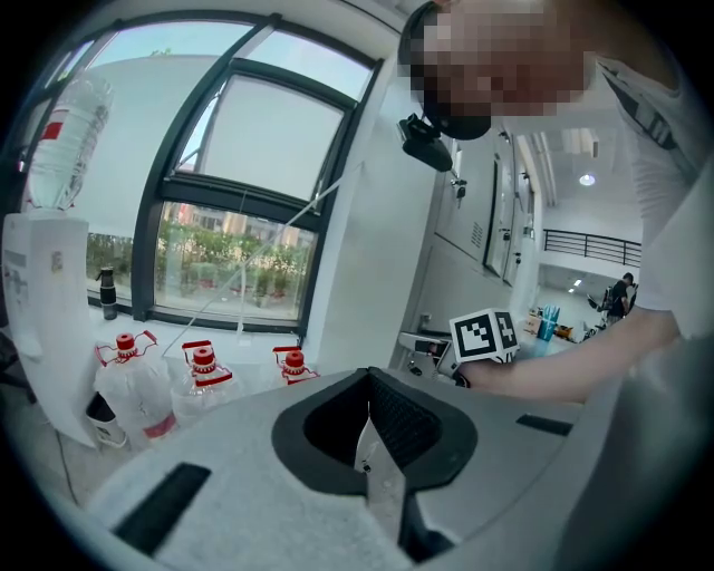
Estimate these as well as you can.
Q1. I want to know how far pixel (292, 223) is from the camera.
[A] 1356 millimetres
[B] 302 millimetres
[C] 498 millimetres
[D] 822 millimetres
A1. D

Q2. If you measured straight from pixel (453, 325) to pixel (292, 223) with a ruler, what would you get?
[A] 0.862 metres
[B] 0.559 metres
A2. A

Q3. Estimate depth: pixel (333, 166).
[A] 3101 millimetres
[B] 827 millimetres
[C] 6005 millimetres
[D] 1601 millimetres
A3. B

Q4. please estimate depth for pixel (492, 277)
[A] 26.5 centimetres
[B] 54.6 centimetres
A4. B

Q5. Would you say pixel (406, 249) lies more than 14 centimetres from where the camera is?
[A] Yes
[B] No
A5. A

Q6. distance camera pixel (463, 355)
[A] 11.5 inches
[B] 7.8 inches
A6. B

